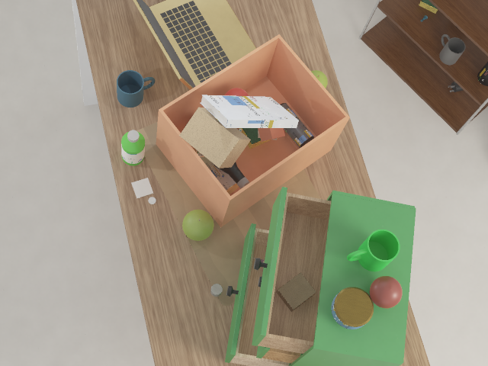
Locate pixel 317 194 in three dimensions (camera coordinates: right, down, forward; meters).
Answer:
(0.206, 0.033, 2.300)

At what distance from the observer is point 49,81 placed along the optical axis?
3.142m

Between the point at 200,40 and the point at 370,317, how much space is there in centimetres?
106.9

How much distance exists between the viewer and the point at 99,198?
9.849 ft

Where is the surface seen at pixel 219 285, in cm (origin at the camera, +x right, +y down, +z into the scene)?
(-6.3, 26.9, 215.0)

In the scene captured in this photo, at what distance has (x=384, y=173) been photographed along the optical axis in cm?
318.9

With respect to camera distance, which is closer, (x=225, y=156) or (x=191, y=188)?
(x=225, y=156)

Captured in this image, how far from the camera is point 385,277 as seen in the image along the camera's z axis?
1.724 m

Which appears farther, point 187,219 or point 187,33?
point 187,33

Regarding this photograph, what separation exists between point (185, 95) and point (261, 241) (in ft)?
1.427

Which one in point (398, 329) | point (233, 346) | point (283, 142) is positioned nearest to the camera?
point (398, 329)

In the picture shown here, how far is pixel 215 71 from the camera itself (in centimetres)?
238.5

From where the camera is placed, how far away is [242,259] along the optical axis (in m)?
2.174

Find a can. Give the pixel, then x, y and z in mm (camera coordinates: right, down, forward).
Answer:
[352, 308], at (227, 262, 1711)

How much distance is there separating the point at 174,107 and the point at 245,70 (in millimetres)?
249

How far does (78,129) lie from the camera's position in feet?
10.134

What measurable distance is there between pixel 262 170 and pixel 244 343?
489mm

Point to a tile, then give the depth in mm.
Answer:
[142, 187], 2239 mm

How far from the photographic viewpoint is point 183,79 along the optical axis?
7.107 feet
